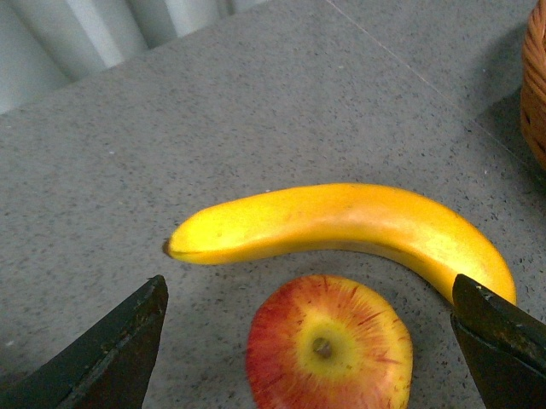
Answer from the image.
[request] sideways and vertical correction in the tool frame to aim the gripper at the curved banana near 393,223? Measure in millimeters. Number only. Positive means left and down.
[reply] (-54, 25)
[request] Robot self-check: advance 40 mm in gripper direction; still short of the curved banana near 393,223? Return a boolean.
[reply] true
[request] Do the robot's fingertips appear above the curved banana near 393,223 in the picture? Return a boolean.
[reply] false
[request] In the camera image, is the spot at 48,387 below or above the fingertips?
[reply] below
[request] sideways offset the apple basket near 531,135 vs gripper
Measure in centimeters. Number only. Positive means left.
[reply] -16.0
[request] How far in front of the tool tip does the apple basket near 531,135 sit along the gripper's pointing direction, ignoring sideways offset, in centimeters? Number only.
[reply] 13.7
